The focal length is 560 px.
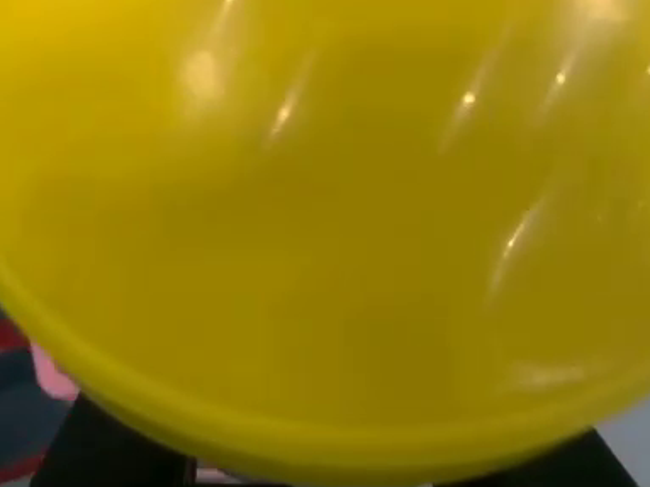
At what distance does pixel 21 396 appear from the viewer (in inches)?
35.82

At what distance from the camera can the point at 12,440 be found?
88.4cm

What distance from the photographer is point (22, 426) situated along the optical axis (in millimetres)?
893

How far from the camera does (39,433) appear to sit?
889 mm

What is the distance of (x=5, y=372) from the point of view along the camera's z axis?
0.918 meters

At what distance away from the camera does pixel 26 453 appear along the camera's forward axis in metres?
0.878

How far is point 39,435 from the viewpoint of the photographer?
88.9cm

